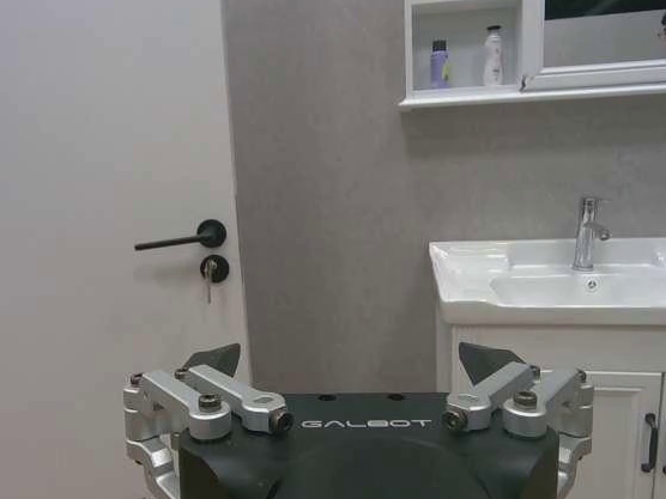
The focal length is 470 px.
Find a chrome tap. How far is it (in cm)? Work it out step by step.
Position in the image: (589, 229)
Endpoints: (589, 270), (597, 198)
Apparent size = sqrt((597 - 589)**2 + (270 - 198)**2) = 72 px
Real size ~ 19.0 cm
Depth = focal length * real size / apparent size = 470 * 19.0 / 72 = 124.0 cm
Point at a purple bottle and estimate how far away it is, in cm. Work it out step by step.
Position in the image: (440, 58)
Endpoints: (440, 40), (440, 87)
Apparent size = 87 - 40 = 47 px
Real size ~ 11.9 cm
Depth = focal length * real size / apparent size = 470 * 11.9 / 47 = 119.0 cm
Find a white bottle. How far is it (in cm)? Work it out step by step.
Position in the image: (494, 46)
Endpoints: (492, 26), (492, 85)
Apparent size = 85 - 26 = 59 px
Real size ~ 14.7 cm
Depth = focal length * real size / apparent size = 470 * 14.7 / 59 = 117.1 cm
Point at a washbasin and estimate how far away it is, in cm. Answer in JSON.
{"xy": [645, 280], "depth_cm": 115.8}
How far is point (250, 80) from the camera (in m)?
1.349
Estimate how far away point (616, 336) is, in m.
0.869
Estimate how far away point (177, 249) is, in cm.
85.8
